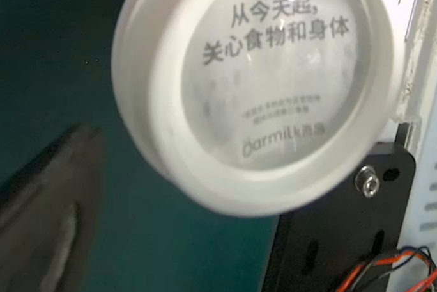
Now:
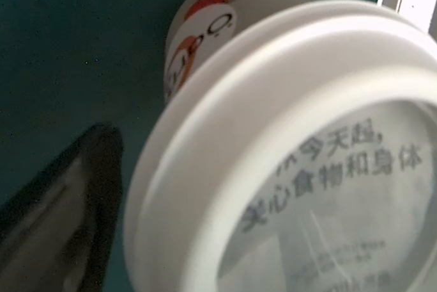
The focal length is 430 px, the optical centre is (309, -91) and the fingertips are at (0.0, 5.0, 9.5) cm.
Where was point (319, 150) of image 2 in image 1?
[266, 13]
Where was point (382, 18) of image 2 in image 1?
out of view
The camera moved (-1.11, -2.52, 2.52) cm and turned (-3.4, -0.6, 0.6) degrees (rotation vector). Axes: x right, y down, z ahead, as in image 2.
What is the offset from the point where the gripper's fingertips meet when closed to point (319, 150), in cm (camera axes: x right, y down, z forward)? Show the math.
Same point in image 1: (266, 13)
Lens distortion: small
Corrected for the turn = (266, 13) rotated by (3.4, 0.6, -0.6) degrees = (272, -13)
Disparity in y = -13 − 150 = -163 px
Pixels from centre = -13 − (-91) = 78 px
Depth = (focal length × move down − pixels from centre × move ahead) ÷ disparity = (430 × (-2.52) − 78 × 2.52) ÷ (-163) = (-1083.6 − 196.56) ÷ (-163) = -1280.16 ÷ (-163) = 7.9 cm
Right of the camera ≈ 0.2 cm
Down from the camera ≈ 4.1 cm
Offset = (right, down, depth) − fingertips = (0.2, 4.1, 7.9) − (0.0, 5.0, 9.5) = (0.2, -0.9, -1.6) cm
If I closed now, would that point be between the fingertips? maybe
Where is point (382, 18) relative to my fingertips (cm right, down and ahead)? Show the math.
Same point in image 1: out of view, so can't triangulate
Depth ≈ 7.7 cm
Right of the camera ≈ 1.3 cm
Down from the camera ≈ 1.8 cm
Offset = (right, down, depth) − fingertips = (1.3, 1.8, 7.7) − (0.0, 5.0, 9.5) = (1.3, -3.2, -1.8) cm
If I closed now, would that point be between the fingertips? no
